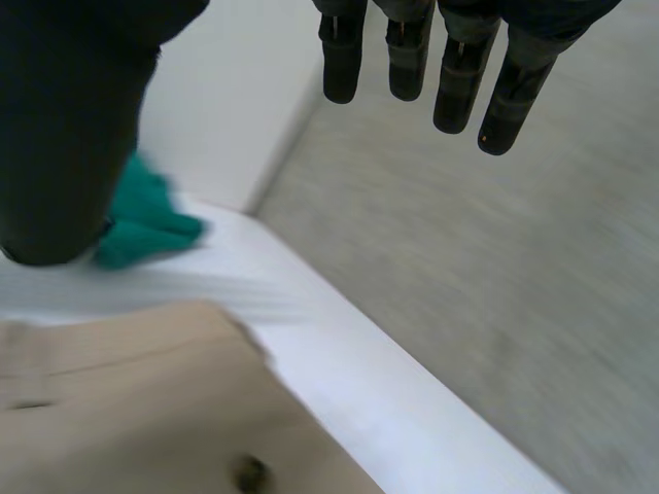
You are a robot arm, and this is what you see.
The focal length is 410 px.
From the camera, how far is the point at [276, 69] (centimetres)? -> 79.2 centimetres.
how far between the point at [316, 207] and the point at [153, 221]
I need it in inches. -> 16.3 inches.
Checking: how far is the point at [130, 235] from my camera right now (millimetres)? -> 427 millimetres.
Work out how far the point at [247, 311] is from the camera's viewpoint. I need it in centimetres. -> 49.0 centimetres.
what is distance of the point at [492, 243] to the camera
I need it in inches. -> 24.7 inches.
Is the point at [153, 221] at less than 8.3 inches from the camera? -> No.
